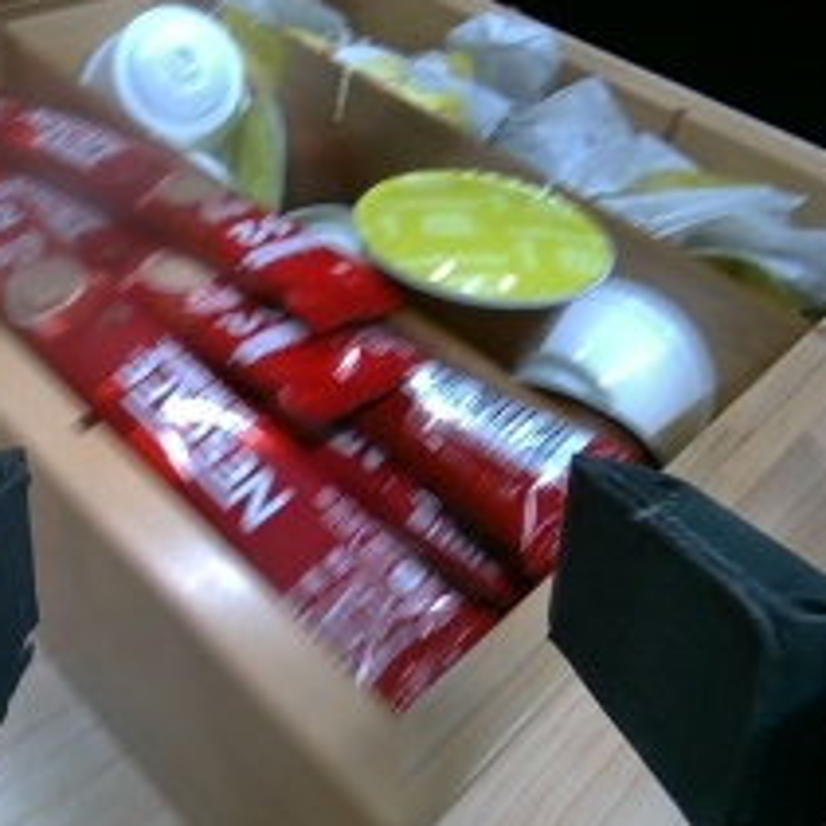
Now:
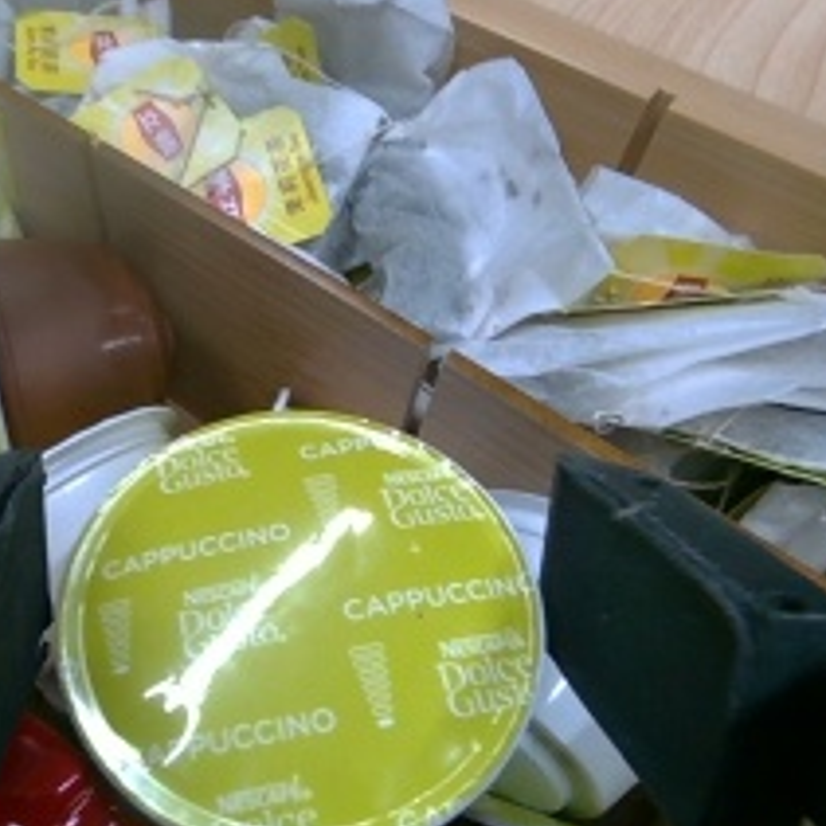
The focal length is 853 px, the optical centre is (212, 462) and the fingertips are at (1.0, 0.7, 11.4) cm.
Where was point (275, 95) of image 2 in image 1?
[444, 86]
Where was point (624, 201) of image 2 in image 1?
[659, 154]
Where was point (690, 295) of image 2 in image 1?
[695, 189]
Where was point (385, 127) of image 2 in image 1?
[511, 114]
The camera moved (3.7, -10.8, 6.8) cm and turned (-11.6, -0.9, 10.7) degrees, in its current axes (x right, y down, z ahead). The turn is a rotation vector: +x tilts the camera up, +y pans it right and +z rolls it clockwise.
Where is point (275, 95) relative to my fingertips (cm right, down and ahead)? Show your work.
Match in image 1: (444, 86)
Lens distortion: small
With the camera's turn undone = (444, 86) rotated by (11.6, 0.9, -10.7) degrees = (388, -191)
Parallax in y = -191 - 95 = -286 px
Pixels from centre = -191 - 462 = -653 px
Depth = (focal length * move down - pixels from centre * move ahead) / parallax = (853 * (-10.8) - (-653) * 6.8) / (-286) = (-9212.4 - (-4440.4)) / (-286) = -4772 / (-286) = 16.7 cm
Right of the camera = (x - centre x) * depth / focal length = (275 - 212) * 16.7 / 853 = 1.2 cm
Down from the camera = (y - centre y) * depth / focal length = (95 - 462) * 16.7 / 853 = -7.2 cm
From the fingertips = (right, down, depth) - fingertips = (1.2, -7.2, 16.7) - (1.0, 0.7, 11.4) = (0.2, -7.9, 5.3) cm
Between the fingers? no
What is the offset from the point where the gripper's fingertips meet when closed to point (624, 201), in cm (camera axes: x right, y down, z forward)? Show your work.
Match in image 1: (659, 154)
Lens distortion: small
With the camera's turn undone = (659, 154) rotated by (11.6, 0.9, -10.7) degrees = (638, -156)
Parallax in y = -156 - 201 = -357 px
Pixels from centre = -156 - 462 = -618 px
Depth = (focal length * move down - pixels from centre * move ahead) / parallax = (853 * (-10.8) - (-618) * 6.8) / (-357) = (-9212.4 - (-4202.4)) / (-357) = -5010 / (-357) = 14.0 cm
Right of the camera = (x - centre x) * depth / focal length = (624 - 212) * 14.0 / 853 = 6.8 cm
Down from the camera = (y - centre y) * depth / focal length = (201 - 462) * 14.0 / 853 = -4.3 cm
From the fingertips = (right, down, depth) - fingertips = (6.8, -4.3, 14.0) - (1.0, 0.7, 11.4) = (5.8, -5.0, 2.6) cm
Between the fingers? no
